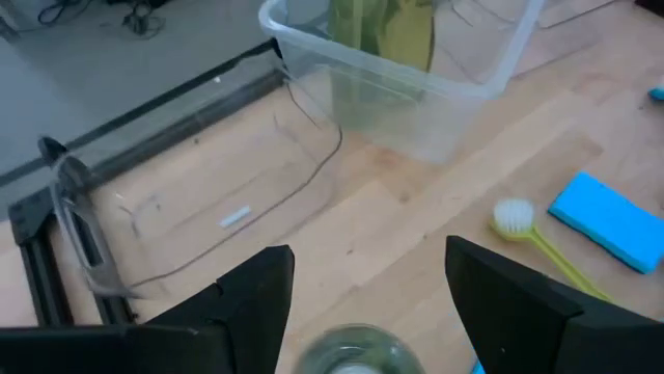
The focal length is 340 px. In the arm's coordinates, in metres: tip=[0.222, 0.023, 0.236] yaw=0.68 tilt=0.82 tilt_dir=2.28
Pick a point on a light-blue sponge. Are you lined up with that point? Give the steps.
Light-blue sponge: at (588, 207)
Spot straight below the gripper: (354, 324)
Error right in the image ≈ 0.258 m
Error up in the image ≈ 0.115 m
Image right, in the arm's axes = (cos(yaw), sin(yaw)) = (cos(0.68), sin(0.68)) = (0.778, 0.629)
Image up, in the arm's axes = (-sin(yaw), cos(yaw)) = (-0.629, 0.778)
Move = error right × image right + error up × image up = 0.258 × (0.778, 0.629) + 0.115 × (-0.629, 0.778) = (0.128, 0.252) m
Goal = tip + move = (0.222, 0.023) + (0.128, 0.252) = (0.350, 0.275) m
Distance to move = √(0.128² + 0.252²) = 0.283 m
Lined up (within 0.02 m)? 0.283 ≥ 0.02, so no
